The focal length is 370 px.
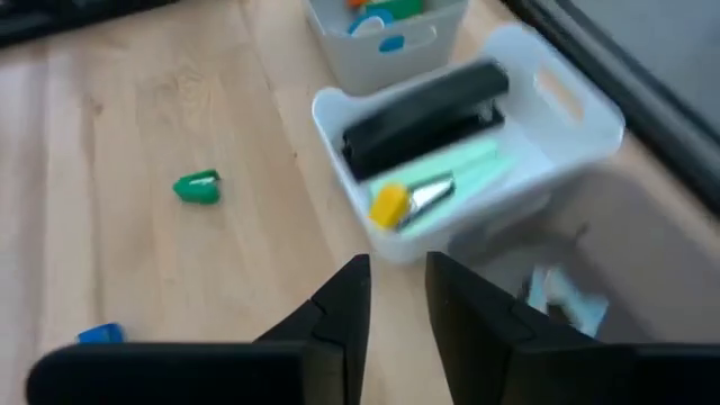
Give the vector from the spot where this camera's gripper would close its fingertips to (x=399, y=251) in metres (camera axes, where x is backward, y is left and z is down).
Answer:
(-0.149, -0.017, 0.015)

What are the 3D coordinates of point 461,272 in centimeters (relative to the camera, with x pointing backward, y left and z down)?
(-8.9, -2.5, 1.7)

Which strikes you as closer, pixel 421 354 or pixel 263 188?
pixel 421 354

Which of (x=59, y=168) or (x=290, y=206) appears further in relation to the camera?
(x=59, y=168)

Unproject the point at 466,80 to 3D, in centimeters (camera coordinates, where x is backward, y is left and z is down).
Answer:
(-30.6, -8.9, -10.5)

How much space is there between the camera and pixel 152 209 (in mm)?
332

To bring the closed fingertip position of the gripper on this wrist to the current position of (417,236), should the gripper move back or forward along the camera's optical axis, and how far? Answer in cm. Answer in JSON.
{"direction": "forward", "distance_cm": 11.7}

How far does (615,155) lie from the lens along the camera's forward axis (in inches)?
13.23

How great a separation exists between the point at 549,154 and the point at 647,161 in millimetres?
94

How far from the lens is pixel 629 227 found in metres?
0.302

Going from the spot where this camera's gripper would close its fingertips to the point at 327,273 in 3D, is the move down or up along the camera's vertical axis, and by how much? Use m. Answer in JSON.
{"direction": "down", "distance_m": 0.038}

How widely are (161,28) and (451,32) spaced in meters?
0.361

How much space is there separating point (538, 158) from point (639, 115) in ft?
0.337

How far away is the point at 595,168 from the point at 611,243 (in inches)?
2.93

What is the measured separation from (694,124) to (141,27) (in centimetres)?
63.2

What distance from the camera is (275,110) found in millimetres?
381

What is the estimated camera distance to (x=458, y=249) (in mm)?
297

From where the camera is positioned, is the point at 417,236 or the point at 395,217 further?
the point at 395,217

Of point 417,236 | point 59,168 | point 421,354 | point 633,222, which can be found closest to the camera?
point 417,236

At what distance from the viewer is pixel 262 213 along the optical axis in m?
0.325

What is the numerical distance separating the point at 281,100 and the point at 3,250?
0.285 metres

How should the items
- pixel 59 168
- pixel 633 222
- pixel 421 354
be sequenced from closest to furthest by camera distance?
pixel 421 354 → pixel 633 222 → pixel 59 168

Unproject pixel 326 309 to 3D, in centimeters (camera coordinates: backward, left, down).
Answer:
(-6.9, 0.7, 2.0)

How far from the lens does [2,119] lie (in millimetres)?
393

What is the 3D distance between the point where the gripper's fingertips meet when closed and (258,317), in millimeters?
208

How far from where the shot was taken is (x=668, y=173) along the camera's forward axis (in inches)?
12.73

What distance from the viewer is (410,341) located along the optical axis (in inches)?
10.60
